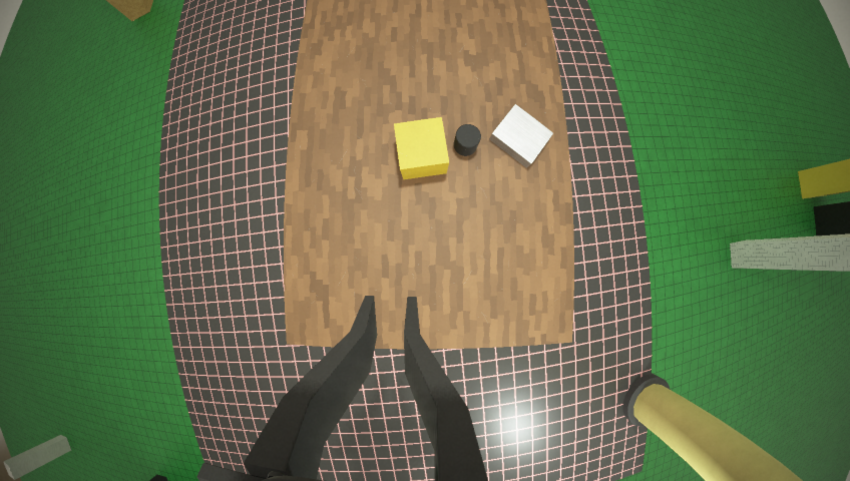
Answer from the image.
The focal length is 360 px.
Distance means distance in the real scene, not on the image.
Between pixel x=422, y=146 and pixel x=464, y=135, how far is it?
~0.06m

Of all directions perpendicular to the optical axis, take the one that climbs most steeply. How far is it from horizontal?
~2°

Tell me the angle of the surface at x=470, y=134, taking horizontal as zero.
~0°

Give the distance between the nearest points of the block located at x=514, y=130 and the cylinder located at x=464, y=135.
~0.02m

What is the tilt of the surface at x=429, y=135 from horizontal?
~0°

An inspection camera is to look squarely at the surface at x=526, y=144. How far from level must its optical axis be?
~90°

